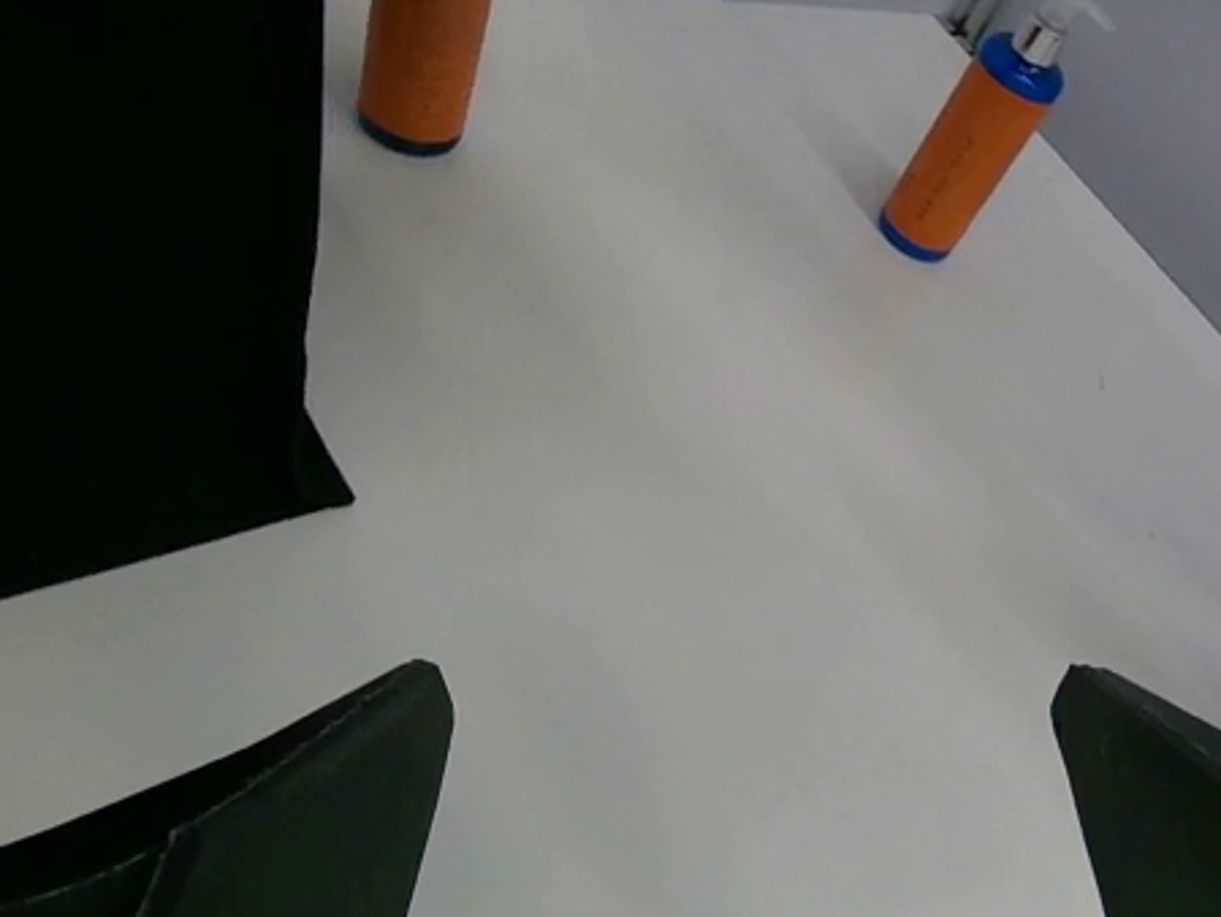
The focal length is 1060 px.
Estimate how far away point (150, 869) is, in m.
0.078
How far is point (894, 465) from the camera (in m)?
0.573
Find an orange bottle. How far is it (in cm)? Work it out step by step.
Location: (1002, 96)
Edge pixels: (953, 94), (1024, 144)
Size in the image = √((1024 - 953)² + (144 - 94)²) = 87 px
True size ≈ 5.2 cm
Distance = focal length × true size / size in the image = 1060 × 5.2 / 87 = 63.4 cm
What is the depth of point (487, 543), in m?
0.442
